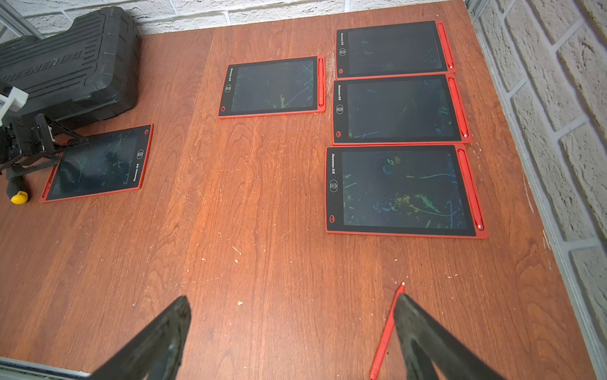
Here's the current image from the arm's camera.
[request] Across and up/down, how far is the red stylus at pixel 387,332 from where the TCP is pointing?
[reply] That's 11.8 centimeters right and 18.9 centimeters down.
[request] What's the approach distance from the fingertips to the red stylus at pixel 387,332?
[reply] About 10.4 centimeters.
